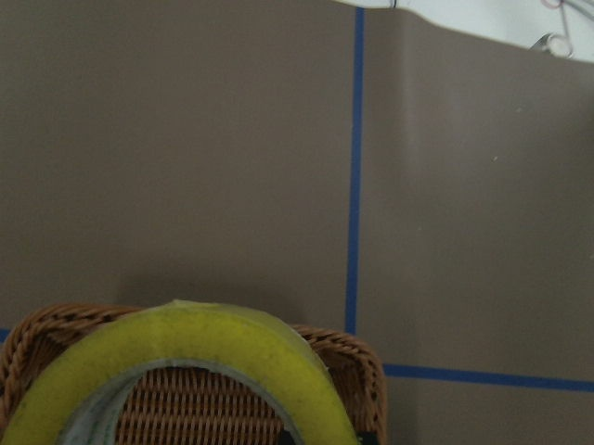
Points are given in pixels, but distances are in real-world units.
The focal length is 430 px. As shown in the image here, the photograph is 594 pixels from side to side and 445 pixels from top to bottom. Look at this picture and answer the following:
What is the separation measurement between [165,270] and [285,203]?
0.335 ft

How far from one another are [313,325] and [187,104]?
19.6 cm

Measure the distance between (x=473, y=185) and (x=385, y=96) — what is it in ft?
0.35

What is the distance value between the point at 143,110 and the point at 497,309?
319 mm

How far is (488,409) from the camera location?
0.33 m

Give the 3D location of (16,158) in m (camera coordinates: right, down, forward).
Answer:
(-0.207, -0.048, 0.317)

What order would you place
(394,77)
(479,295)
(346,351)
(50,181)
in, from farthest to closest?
(394,77) > (479,295) > (50,181) > (346,351)

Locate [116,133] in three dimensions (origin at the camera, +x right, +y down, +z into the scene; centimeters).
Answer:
(-13.7, -6.9, 32.7)

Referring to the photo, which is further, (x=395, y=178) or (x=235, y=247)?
(x=395, y=178)

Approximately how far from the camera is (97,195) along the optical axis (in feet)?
1.05

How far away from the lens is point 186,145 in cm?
33.1

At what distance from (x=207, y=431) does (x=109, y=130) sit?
0.23 meters

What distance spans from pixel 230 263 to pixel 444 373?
18.4 cm

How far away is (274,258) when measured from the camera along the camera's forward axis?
1.076 feet

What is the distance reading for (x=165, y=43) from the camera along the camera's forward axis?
342mm

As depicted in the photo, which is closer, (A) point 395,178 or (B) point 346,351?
(B) point 346,351

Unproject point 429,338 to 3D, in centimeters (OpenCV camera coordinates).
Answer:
(10.3, 8.9, 33.5)

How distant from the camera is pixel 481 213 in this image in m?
0.36

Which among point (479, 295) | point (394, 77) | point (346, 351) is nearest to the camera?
point (346, 351)

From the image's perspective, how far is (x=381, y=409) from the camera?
279mm

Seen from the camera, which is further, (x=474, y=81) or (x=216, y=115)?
(x=474, y=81)

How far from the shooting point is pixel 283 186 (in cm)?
33.2

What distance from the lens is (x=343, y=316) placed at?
328mm
